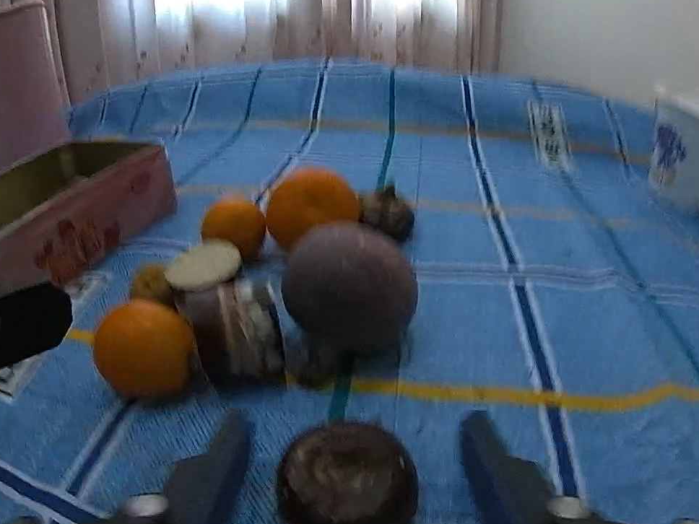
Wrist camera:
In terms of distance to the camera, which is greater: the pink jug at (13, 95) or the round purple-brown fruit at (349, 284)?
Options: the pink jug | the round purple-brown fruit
the pink jug
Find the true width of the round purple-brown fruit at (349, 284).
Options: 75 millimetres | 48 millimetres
48 millimetres
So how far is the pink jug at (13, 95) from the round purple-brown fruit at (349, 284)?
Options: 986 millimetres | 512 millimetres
512 millimetres
